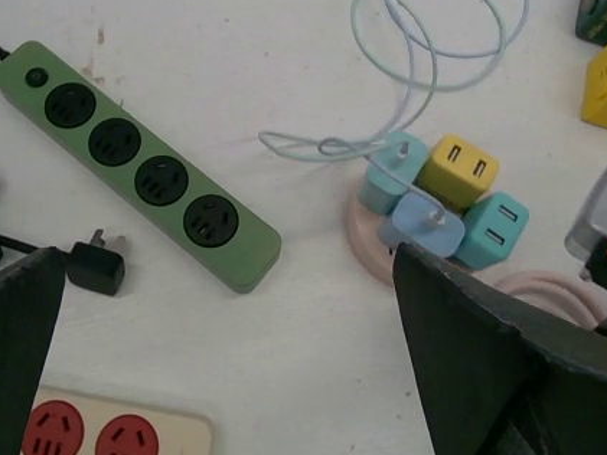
The loose black plug @ (97, 264) reaches the round pink socket @ (365, 236) after moving, by the camera's directions, 17.7 cm to the right, 1.4 cm up and 2.9 cm forward.
In image coordinates, the gripper lies on the following side of the green power strip: right.
Looking at the image, the green power strip is positioned relative to the loose black plug in this vertical direction: up.
